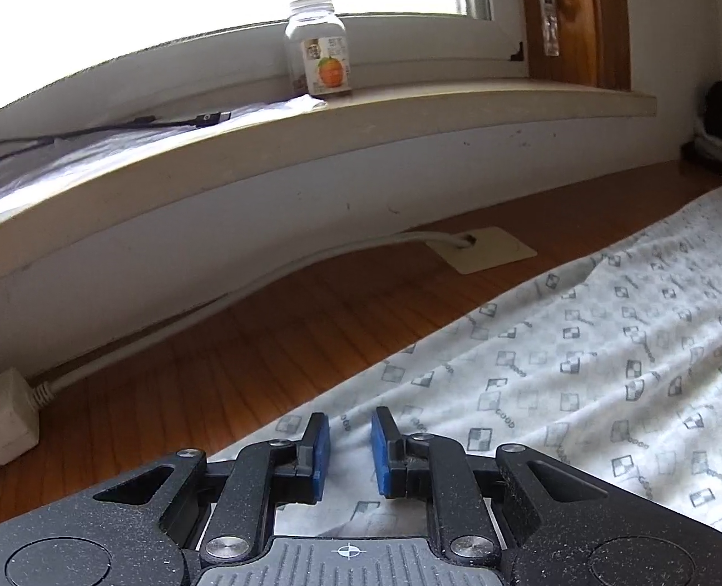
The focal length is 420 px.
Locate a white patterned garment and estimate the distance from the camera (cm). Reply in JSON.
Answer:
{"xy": [619, 367], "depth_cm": 16.2}

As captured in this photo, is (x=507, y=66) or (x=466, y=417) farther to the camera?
(x=507, y=66)

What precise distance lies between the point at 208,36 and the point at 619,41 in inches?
17.55

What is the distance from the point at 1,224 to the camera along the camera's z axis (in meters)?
0.151

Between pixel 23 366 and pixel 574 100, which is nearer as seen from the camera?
pixel 23 366

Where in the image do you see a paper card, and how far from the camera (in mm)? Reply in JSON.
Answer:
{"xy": [480, 247], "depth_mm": 303}

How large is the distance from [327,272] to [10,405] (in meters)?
0.222

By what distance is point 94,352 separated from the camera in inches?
9.17

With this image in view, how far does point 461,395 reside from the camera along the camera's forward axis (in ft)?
0.561

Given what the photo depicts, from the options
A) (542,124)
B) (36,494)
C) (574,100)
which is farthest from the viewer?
(542,124)

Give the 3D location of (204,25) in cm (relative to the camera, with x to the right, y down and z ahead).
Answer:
(-13.4, -24.0, 29.5)

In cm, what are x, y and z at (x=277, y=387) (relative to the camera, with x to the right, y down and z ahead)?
(-4.1, 4.7, 20.0)

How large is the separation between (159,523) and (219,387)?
0.150 metres

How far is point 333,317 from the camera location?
0.246 meters

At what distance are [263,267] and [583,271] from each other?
0.712 ft

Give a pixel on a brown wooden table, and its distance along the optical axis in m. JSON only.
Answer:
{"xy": [241, 367], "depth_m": 0.215}

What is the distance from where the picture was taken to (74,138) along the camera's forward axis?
234 millimetres

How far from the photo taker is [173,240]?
0.802ft

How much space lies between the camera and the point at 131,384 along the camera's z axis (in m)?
0.208

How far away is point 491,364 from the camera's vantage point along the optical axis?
0.186 meters
